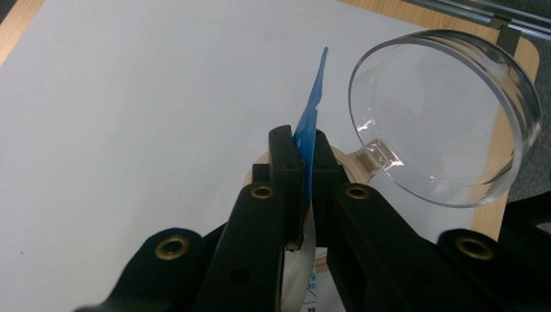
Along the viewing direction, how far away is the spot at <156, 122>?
About 0.28 m.
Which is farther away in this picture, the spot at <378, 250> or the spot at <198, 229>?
The spot at <198, 229>.
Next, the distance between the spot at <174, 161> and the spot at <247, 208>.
About 0.22 m.
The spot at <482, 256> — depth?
About 0.06 m.
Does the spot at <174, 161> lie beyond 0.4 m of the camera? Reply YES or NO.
NO.
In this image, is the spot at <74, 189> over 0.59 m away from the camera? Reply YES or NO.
NO.
